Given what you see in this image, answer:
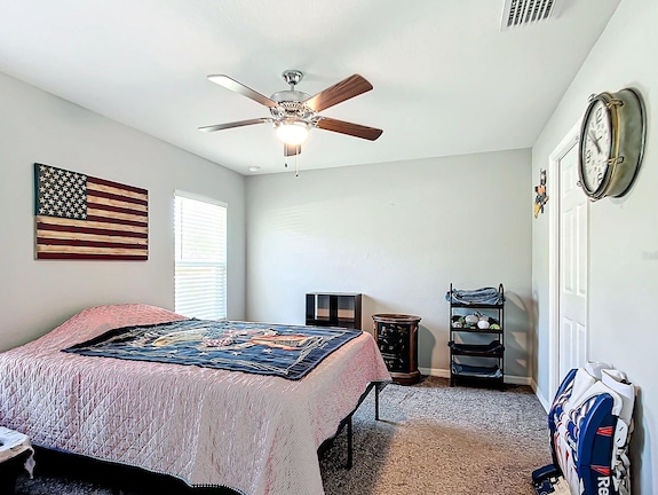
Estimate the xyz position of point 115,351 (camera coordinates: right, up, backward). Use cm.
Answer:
(-139, -67, -240)

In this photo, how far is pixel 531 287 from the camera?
13.9ft

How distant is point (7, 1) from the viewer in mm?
1830

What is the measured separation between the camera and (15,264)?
2581 millimetres

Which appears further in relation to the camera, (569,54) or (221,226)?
(221,226)

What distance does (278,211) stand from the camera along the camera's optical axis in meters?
5.35

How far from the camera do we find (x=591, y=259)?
228 cm

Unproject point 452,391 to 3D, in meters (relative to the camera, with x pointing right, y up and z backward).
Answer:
(1.30, -1.52, -3.99)

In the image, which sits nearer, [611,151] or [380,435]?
[611,151]

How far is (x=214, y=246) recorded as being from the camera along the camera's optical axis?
483 centimetres

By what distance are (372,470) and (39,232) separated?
289cm

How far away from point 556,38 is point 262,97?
1695 mm

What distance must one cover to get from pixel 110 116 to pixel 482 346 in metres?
4.33

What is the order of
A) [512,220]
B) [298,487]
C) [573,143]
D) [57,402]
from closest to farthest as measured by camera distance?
[298,487] → [57,402] → [573,143] → [512,220]

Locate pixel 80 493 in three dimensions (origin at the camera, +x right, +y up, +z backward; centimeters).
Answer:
(-145, -143, -214)

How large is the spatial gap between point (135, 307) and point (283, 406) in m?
2.27

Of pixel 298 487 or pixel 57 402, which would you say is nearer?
pixel 298 487

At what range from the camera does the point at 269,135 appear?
374cm

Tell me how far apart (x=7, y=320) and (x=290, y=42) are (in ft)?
8.55

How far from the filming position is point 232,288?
5162 millimetres

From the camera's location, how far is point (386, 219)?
190 inches

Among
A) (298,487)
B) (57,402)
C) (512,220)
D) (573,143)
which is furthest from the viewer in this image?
(512,220)

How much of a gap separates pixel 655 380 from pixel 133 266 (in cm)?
378
